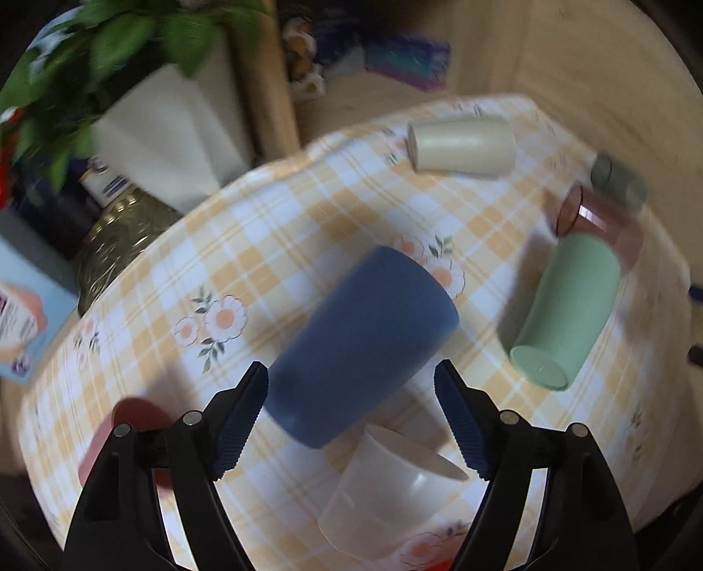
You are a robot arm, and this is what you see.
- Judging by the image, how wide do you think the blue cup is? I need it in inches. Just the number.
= 2.4
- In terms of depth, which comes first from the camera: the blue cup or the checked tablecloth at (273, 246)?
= blue cup
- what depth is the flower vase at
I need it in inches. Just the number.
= 6.0
